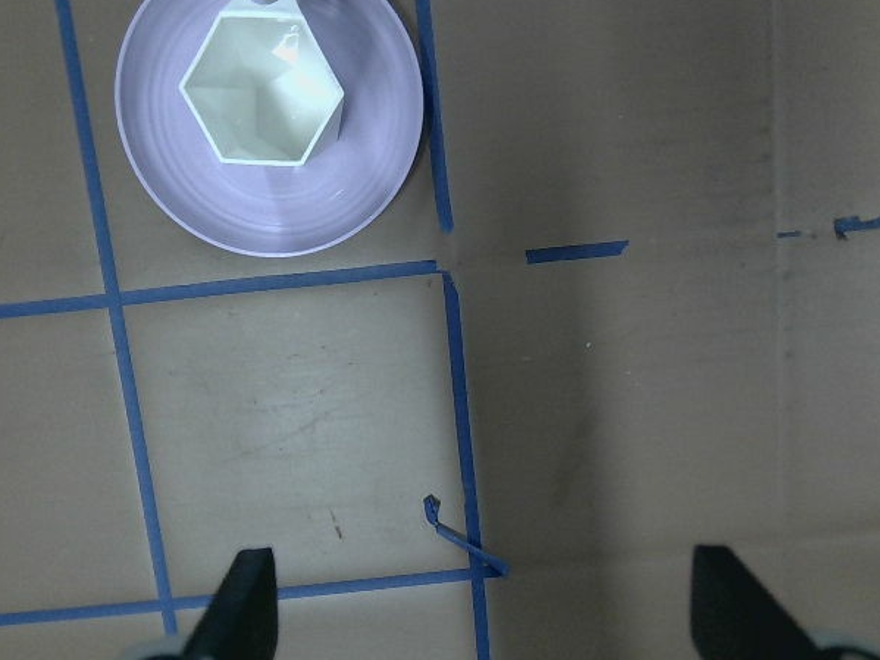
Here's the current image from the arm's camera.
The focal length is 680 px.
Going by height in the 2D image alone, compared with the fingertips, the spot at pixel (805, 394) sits higher.
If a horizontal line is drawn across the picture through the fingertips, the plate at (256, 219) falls above it.
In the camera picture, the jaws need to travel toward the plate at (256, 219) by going up.
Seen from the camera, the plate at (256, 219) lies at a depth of 473mm.
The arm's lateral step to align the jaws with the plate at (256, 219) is 136mm to the left.
